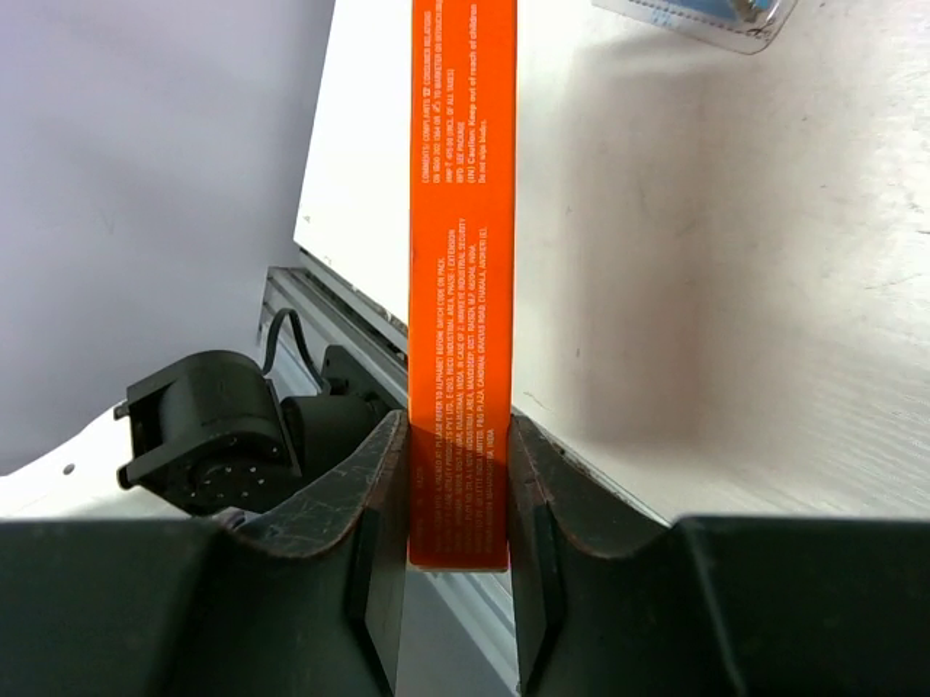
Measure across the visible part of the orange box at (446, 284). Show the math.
True size ≈ 2.4 cm
Opposite edges: (410, 284), (512, 285)
Size in pixels = sqrt((512 - 410)^2 + (285 - 284)^2) = 102 px
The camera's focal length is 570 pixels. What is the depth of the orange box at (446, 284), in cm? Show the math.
Depth = focal length * true size / size in pixels = 570 * 2.4 / 102 = 13.4 cm
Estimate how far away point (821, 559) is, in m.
0.032
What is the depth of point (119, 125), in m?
0.492
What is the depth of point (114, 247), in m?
0.524
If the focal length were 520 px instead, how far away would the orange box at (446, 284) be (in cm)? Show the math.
Depth = focal length * true size / size in pixels = 520 * 2.4 / 102 = 12.2 cm
